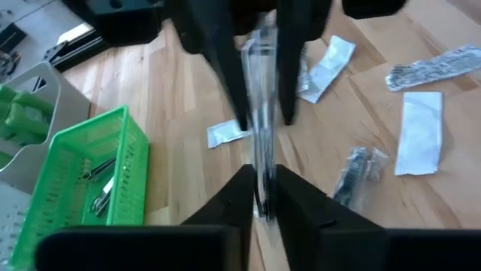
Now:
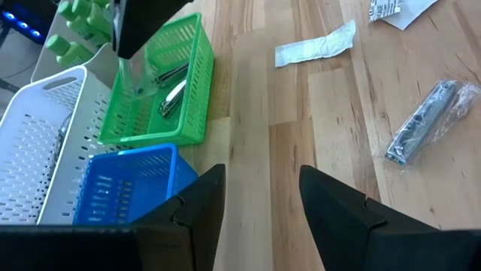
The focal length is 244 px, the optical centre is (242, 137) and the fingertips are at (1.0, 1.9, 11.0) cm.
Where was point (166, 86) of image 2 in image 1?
[99, 180]
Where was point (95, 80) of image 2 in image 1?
[9, 190]
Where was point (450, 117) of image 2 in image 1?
[368, 183]
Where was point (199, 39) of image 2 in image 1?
[127, 131]
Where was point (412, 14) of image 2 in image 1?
[319, 89]
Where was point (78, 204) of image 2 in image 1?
out of view
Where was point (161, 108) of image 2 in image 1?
[94, 206]
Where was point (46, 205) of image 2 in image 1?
out of view
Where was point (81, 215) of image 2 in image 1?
out of view
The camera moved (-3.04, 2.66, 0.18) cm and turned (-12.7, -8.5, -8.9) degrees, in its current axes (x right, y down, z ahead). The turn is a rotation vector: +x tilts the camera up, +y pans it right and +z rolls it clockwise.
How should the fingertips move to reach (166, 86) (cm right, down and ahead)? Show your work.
Match in image 1: (99, 180)
Lens distortion: small
Without the rotation = (99, 180) rotated by (12.7, 8.5, 8.9) degrees = (144, 106)
Disparity in x = 144 − 166 = -22 px
Pixels from centre = 144 − 242 = -98 px
Depth = (focal length × move right − pixels from centre × move ahead) / disparity = (244 × (-3.04) − (-98) × 0.18) / (-22) = (-741.76 − (-17.64)) / (-22) = -724.12 / (-22) = 32.9 cm
Right of the camera = (x − centre x) × depth / focal length = (166 − 242) × 32.9 / 244 = -10.2 cm
Down from the camera = (y − centre y) × depth / focal length = (86 − 137) × 32.9 / 244 = -6.9 cm
From the fingertips = (right, down, depth) − fingertips = (-10.2, -6.9, 32.9) − (1.0, 1.9, 11.0) = (-11.2, -8.8, 21.9) cm
Is that point where the fingertips would close? no
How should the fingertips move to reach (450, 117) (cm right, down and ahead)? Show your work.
Match in image 1: (368, 183)
Lens distortion: small
Without the rotation = (368, 183) rotated by (12.7, 8.5, 8.9) degrees = (408, 153)
Disparity in x = 408 − 450 = -42 px
Pixels from centre = 408 − 242 = 166 px
Depth = (focal length × move right − pixels from centre × move ahead) / disparity = (244 × (-3.04) − 166 × 0.18) / (-42) = (-741.76 − 29.88) / (-42) = -771.64 / (-42) = 18.4 cm
Right of the camera ≈ 15.9 cm
Down from the camera ≈ -1.5 cm
From the fingertips = (right, down, depth) − fingertips = (15.9, -1.5, 18.4) − (1.0, 1.9, 11.0) = (14.9, -3.4, 7.4) cm
Is that point where the fingertips would close? no
